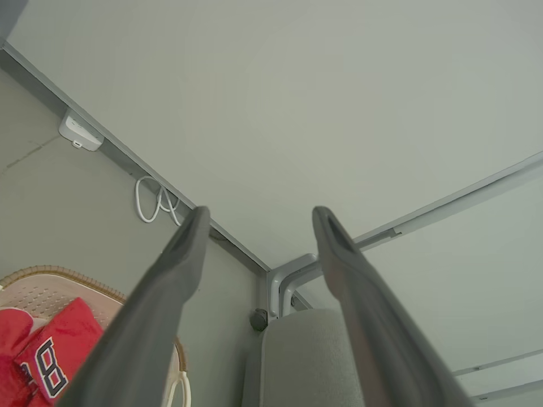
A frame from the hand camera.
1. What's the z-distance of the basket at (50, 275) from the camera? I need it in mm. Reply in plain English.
Somewhere near 364 millimeters.
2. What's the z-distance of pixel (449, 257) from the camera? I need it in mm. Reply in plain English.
Somewhere near 924 millimeters.
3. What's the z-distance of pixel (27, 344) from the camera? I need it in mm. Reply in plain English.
Somewhere near 351 millimeters.
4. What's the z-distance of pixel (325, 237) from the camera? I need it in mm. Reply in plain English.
Somewhere near 90 millimeters.
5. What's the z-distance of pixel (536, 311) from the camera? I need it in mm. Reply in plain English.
Somewhere near 1122 millimeters.
